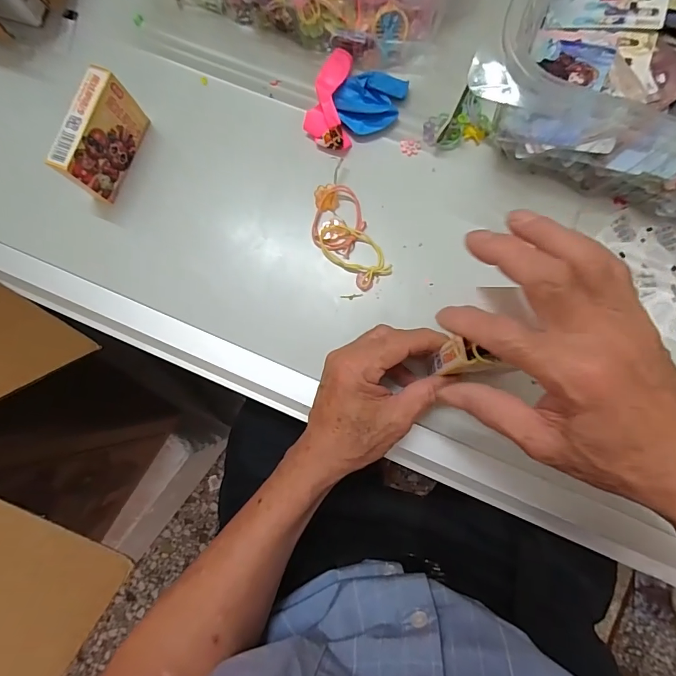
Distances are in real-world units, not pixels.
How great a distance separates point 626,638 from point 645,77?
1.196m

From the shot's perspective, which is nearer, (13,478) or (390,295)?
(390,295)

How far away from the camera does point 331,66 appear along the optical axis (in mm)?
388

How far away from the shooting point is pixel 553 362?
0.199 metres

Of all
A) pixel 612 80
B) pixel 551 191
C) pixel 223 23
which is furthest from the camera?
pixel 223 23

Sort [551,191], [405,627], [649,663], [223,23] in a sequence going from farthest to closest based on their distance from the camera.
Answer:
[649,663], [223,23], [551,191], [405,627]

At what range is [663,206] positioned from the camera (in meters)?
0.351

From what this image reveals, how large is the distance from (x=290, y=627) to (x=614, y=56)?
0.518m

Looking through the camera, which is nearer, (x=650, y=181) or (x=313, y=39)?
(x=650, y=181)

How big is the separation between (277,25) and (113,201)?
0.231m

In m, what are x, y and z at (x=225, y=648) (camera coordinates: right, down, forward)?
(-0.078, 0.215, 0.288)

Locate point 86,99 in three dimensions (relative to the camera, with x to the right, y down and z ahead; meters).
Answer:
(-0.206, -0.194, 0.340)

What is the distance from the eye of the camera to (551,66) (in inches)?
13.38

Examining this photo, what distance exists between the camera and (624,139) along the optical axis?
0.318m

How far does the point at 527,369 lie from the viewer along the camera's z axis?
20.6 centimetres

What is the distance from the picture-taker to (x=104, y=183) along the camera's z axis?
1.239ft

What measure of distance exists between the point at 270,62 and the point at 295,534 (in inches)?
17.04

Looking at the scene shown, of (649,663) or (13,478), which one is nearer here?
(13,478)

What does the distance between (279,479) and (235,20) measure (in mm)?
438

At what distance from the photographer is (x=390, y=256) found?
0.379 m

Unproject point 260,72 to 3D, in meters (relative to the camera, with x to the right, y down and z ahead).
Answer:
(-0.077, -0.262, 0.411)

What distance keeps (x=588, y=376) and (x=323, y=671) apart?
0.730ft

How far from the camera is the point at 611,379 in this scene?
191 mm
